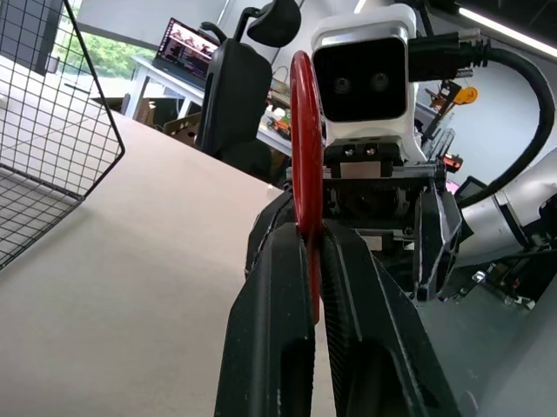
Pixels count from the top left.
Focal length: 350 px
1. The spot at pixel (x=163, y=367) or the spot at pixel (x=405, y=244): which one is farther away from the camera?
the spot at pixel (x=163, y=367)
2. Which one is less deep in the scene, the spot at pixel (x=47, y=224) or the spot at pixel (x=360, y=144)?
the spot at pixel (x=360, y=144)
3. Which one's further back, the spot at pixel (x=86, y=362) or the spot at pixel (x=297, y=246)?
the spot at pixel (x=86, y=362)
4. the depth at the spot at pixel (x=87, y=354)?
20.6 cm
